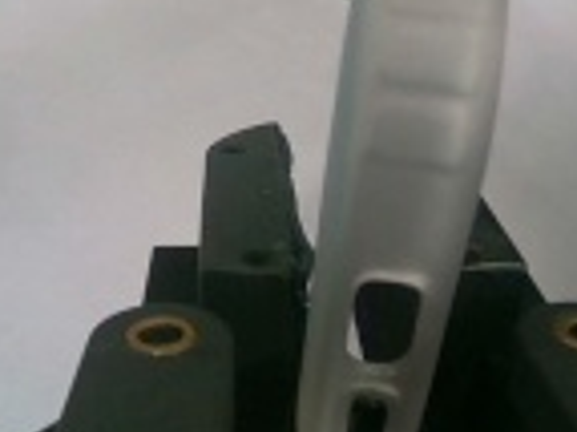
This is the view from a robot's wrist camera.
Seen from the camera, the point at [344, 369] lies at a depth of 7.5 cm.
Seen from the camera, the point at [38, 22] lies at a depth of 26.6 cm.
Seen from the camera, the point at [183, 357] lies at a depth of 7.3 cm.
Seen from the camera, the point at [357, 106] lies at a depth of 6.5 cm.
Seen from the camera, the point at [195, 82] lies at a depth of 28.5 cm.
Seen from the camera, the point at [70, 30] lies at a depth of 27.1 cm.
